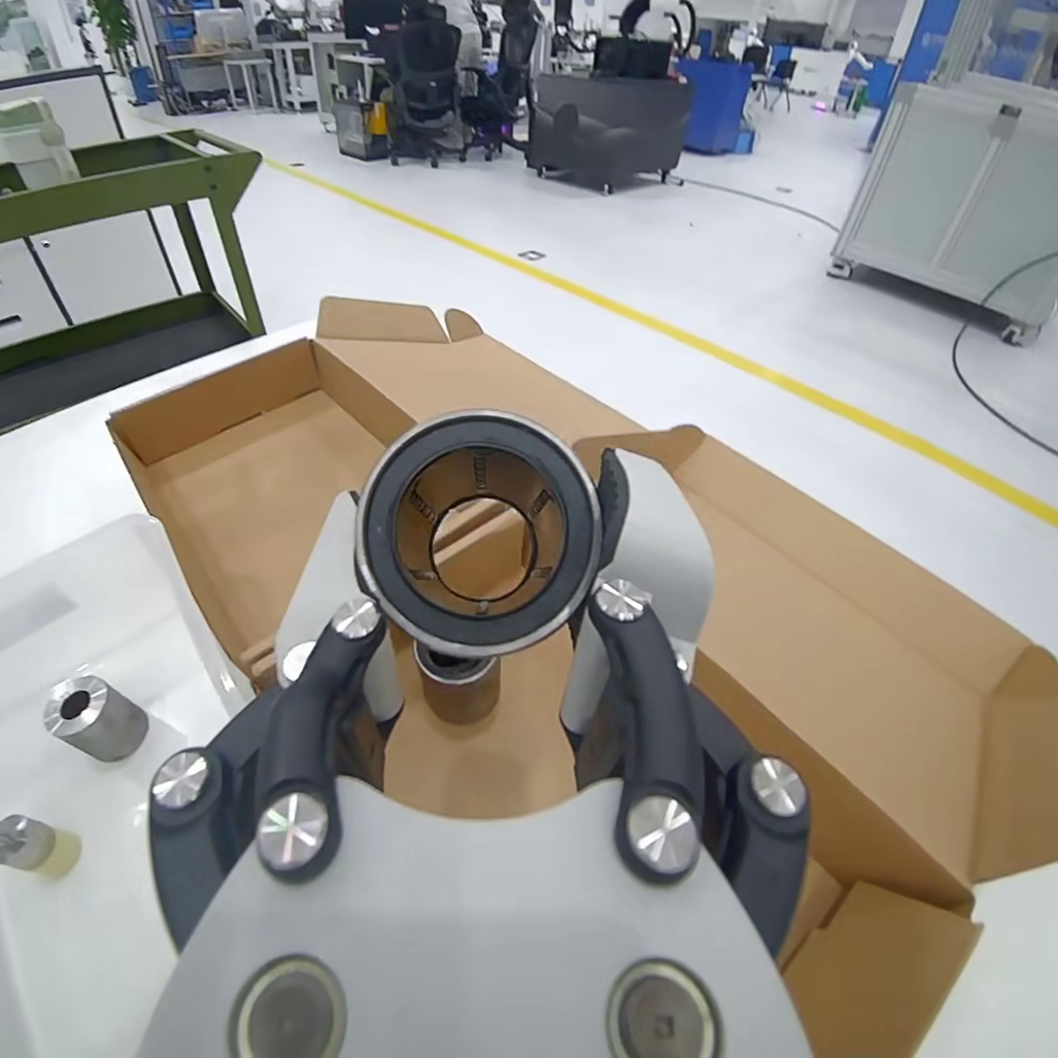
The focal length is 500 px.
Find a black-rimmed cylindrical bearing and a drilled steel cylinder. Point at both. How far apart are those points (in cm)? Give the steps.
Black-rimmed cylindrical bearing: at (478, 532), depth: about 35.6 cm
Drilled steel cylinder: at (95, 717), depth: about 28.1 cm
Offset across the image: about 24.8 cm
Depth offset = 35.6 - 28.1 = 7.5 cm
Total distance = sqrt(offset across the image^2 + depth offset^2) = sqrt(24.8^2 + 7.5^2) = 25.9 cm
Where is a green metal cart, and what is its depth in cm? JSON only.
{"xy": [133, 191], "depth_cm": 68.7}
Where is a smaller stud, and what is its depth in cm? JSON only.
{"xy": [25, 845], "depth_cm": 24.0}
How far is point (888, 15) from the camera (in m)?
5.065
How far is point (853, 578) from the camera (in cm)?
41.6
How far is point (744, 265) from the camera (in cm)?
253.2
